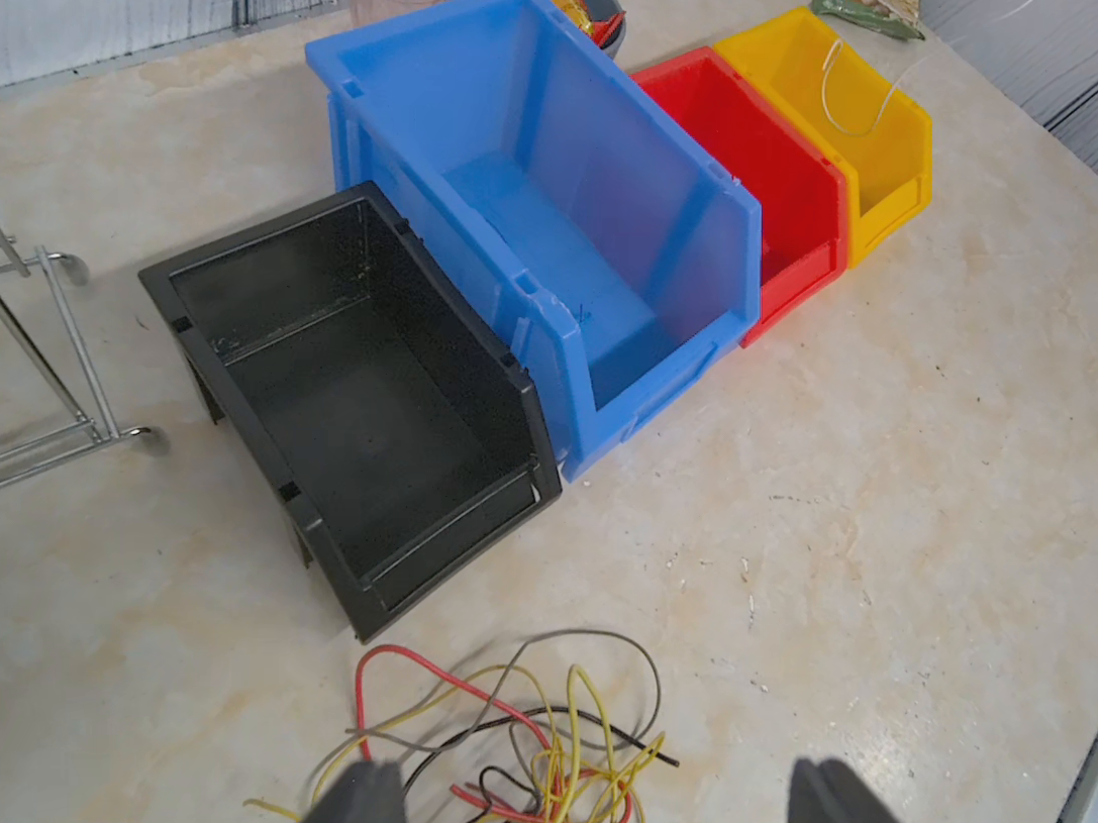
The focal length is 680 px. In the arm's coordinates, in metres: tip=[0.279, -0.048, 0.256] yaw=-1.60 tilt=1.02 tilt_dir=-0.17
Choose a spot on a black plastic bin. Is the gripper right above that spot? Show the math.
Black plastic bin: at (376, 397)
Going straight down, the gripper lands at: (452, 812)
Offset right in the image ≈ -0.059 m
Offset up in the image ≈ 0.185 m
Image right, in the arm's axes = (cos(yaw), sin(yaw)) = (cos(-1.60), sin(-1.60)) = (-0.029, -1.000)
Image up, in the arm's axes = (-sin(yaw), cos(yaw)) = (1.000, -0.029)
Move = offset right · image right + offset up · image up = -0.059 · (-0.029, -1.000) + 0.185 · (1.000, -0.029) = (0.187, 0.054) m
Goal = tip + move = (0.279, -0.048) + (0.187, 0.054) = (0.466, 0.006) m
Length of the move = √(0.187² + 0.054²) = 0.195 m
Lined up (within 0.02 m)? 0.195 ≥ 0.02, so no
